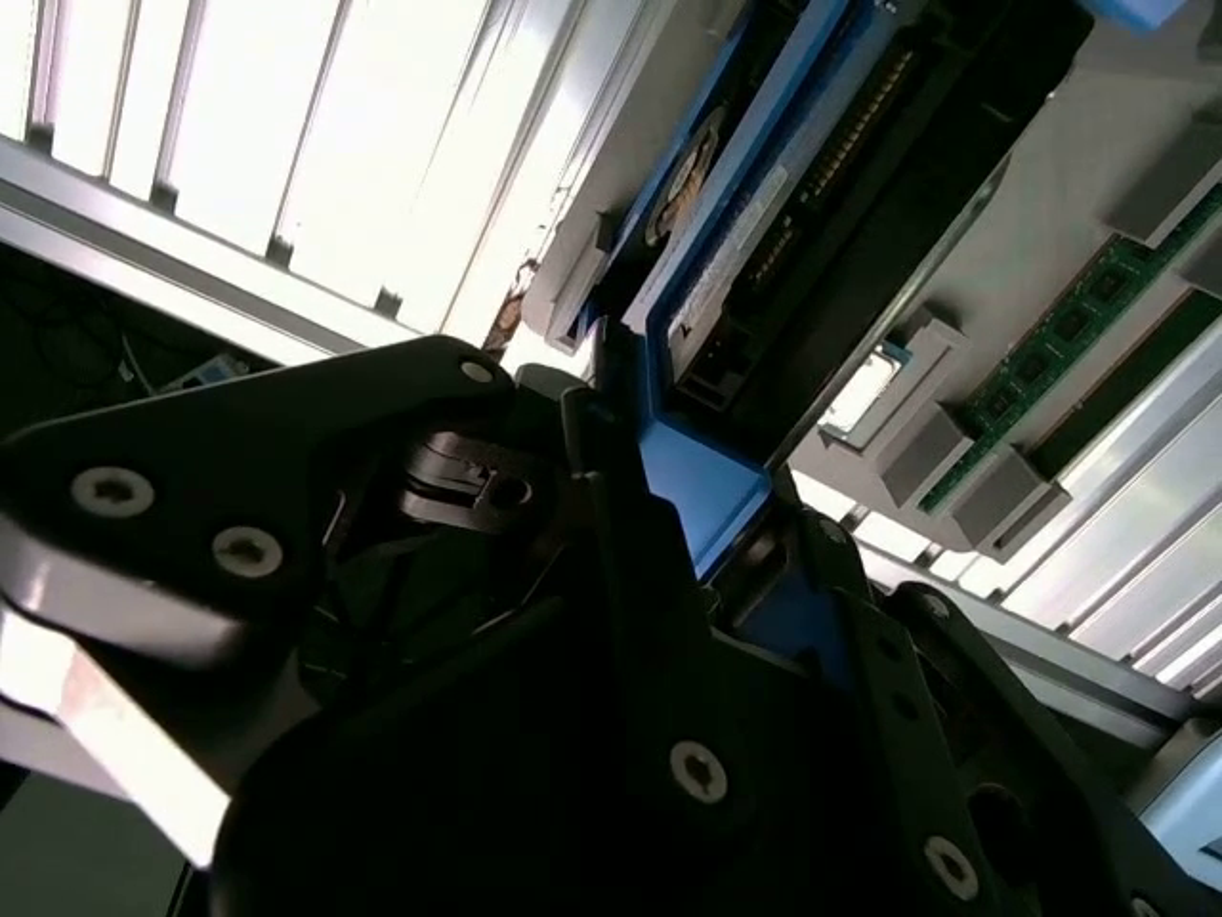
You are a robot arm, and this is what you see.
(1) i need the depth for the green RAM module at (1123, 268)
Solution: 22.9 centimeters
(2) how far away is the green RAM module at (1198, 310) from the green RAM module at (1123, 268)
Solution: 3.8 centimeters
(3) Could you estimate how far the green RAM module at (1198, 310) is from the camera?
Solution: 24.4 centimeters
